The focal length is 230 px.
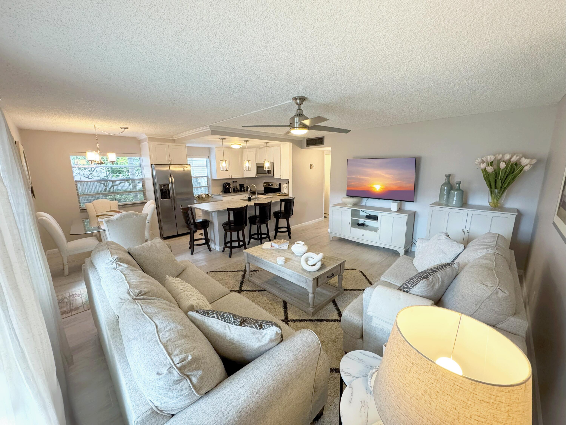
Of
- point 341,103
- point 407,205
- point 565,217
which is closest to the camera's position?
point 565,217

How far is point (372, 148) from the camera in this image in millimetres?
4676

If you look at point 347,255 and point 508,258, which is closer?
point 508,258

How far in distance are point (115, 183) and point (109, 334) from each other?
5245mm

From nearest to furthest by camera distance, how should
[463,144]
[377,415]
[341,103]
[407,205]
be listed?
[377,415]
[341,103]
[463,144]
[407,205]

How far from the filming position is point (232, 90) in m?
2.35

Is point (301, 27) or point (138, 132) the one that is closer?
point (301, 27)

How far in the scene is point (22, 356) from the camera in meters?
0.76

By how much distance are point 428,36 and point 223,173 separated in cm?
591

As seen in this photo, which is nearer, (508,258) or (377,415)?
(377,415)

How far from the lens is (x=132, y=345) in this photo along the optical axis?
0.98m

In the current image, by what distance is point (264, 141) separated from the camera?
18.4ft

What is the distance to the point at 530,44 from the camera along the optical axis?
1513 millimetres

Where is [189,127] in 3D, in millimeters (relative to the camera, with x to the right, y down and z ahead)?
(-1788, -1625, 4379)

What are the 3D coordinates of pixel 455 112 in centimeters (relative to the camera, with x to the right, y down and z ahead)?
(257, -148, 339)

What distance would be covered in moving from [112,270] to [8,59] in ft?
5.48

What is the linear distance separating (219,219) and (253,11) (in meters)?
3.73

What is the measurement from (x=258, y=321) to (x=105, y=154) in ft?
18.7

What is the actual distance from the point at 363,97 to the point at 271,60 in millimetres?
1345

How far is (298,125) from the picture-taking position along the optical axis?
2533 millimetres

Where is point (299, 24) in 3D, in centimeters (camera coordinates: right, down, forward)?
(10, -108, 131)

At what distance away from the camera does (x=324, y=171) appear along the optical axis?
22.1ft

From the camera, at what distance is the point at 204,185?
707cm
